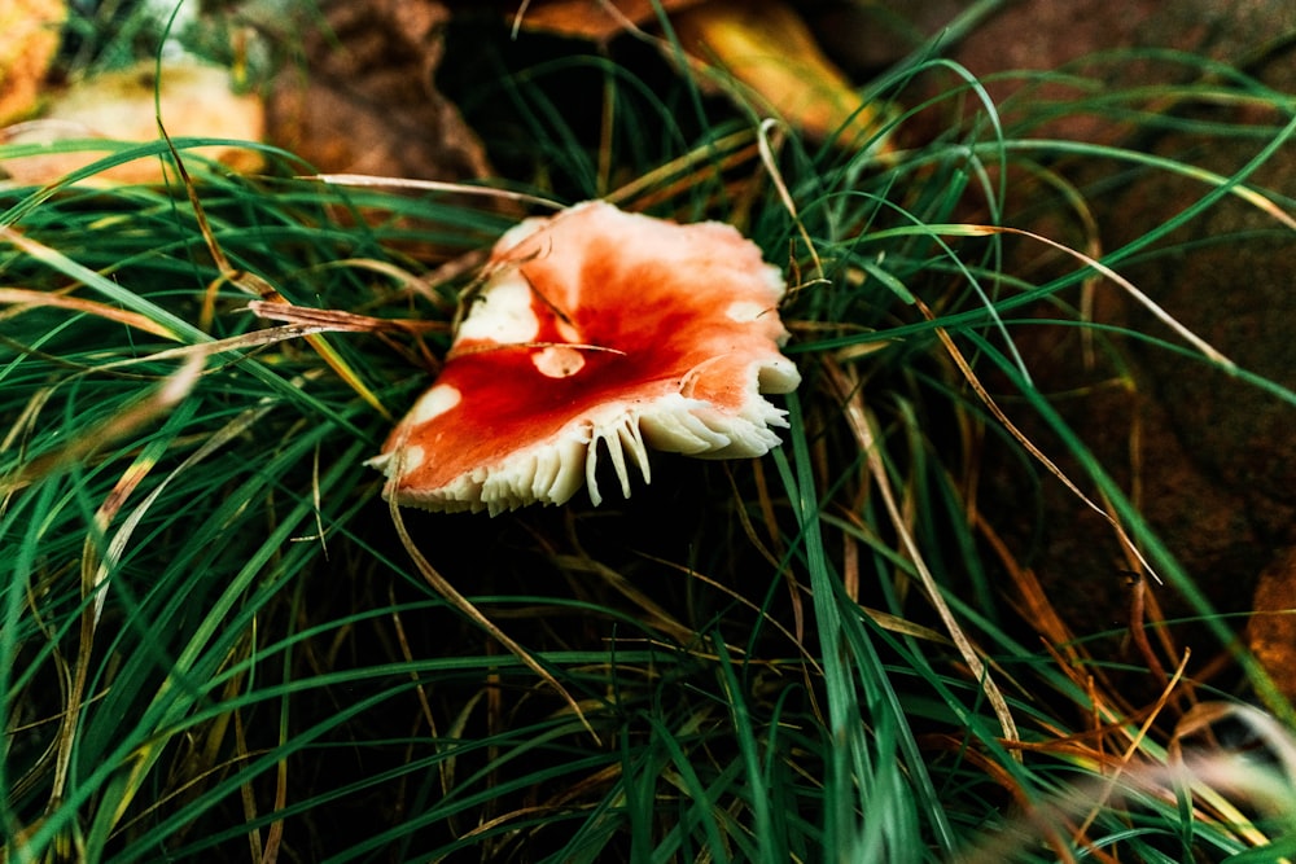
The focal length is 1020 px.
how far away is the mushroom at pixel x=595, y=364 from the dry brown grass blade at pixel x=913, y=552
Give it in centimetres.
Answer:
About 5.8 centimetres apart.
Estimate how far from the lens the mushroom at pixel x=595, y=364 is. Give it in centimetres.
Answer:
That's 16.7 centimetres.
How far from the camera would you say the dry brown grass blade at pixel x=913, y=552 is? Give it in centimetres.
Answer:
The camera is 15.5 centimetres from the dry brown grass blade at pixel x=913, y=552.
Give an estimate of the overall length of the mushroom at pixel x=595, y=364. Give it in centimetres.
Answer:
Estimated 7.0 centimetres.
